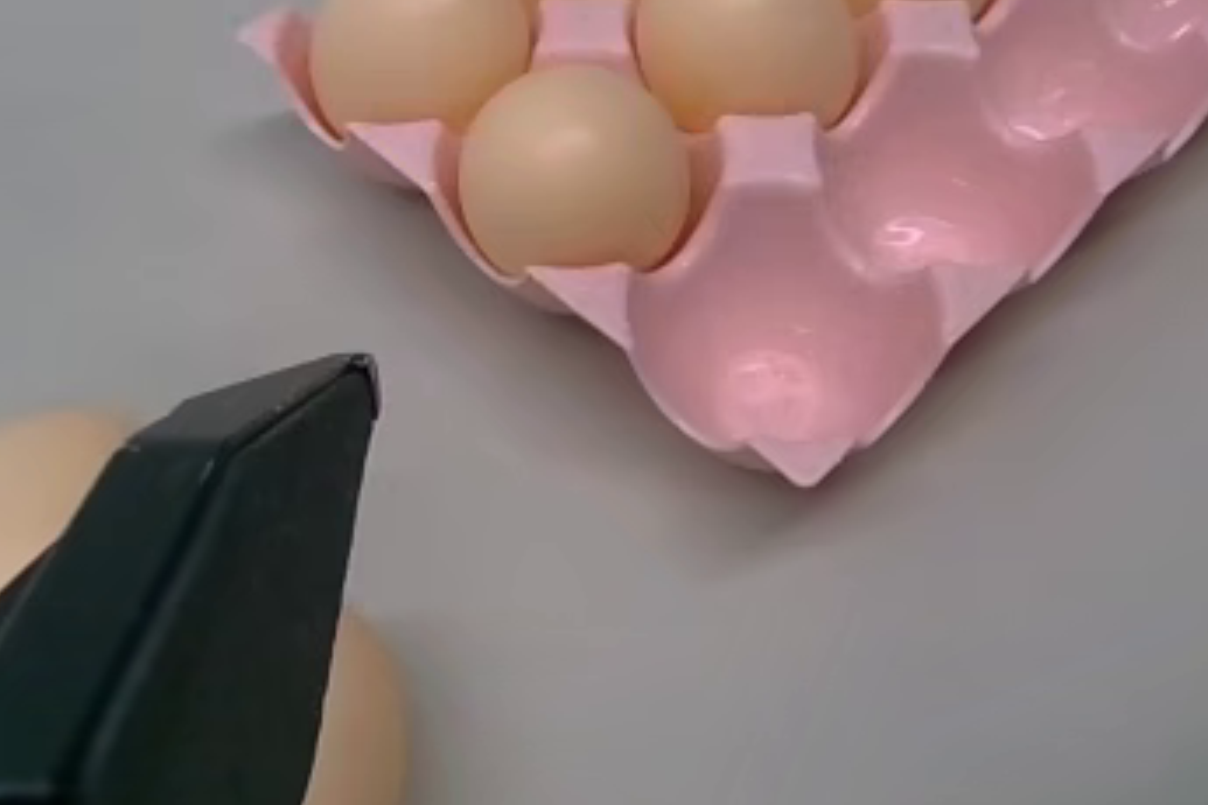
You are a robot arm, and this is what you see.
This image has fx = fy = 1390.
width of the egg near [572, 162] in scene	4 cm
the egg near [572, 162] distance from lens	21 cm
